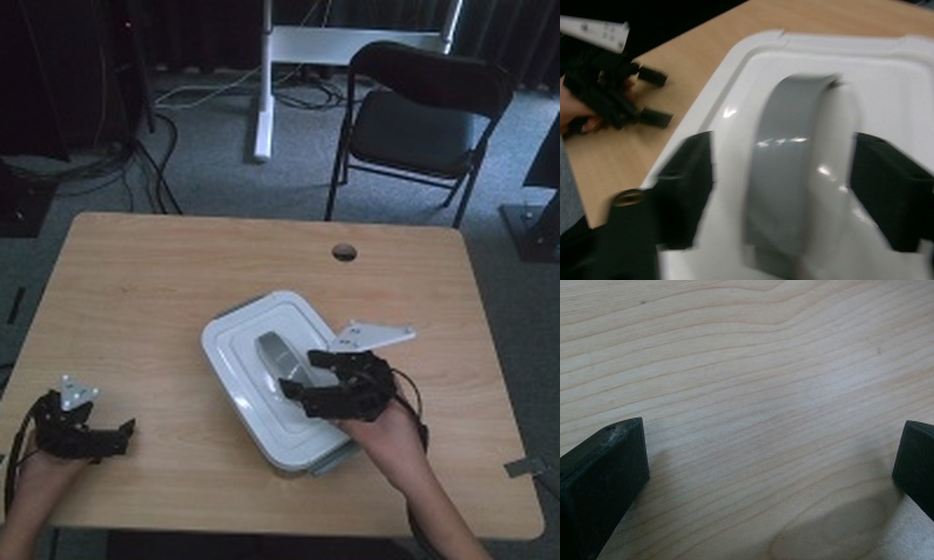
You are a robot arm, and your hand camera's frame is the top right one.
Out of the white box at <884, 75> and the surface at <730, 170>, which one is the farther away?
the white box at <884, 75>

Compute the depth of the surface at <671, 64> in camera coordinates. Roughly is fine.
0.45 m

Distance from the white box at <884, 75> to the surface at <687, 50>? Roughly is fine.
0.33 m

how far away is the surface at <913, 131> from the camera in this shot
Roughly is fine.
0.27 m

